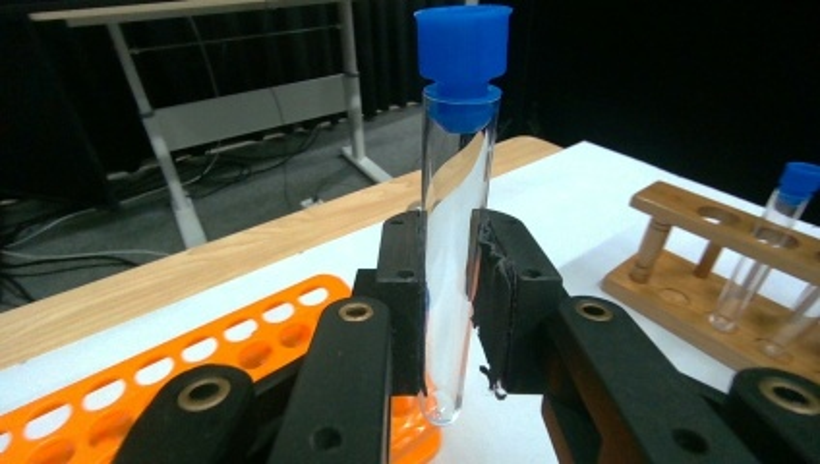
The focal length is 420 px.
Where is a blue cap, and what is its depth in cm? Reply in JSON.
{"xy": [797, 178], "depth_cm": 21.4}
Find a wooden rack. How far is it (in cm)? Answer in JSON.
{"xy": [670, 287], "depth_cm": 30.4}
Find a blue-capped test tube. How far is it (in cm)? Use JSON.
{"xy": [463, 31], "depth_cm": 5.7}
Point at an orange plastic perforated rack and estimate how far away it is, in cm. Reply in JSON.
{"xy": [70, 428], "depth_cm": 18.8}
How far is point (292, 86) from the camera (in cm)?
162.9
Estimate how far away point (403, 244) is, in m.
0.091
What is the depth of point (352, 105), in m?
1.717
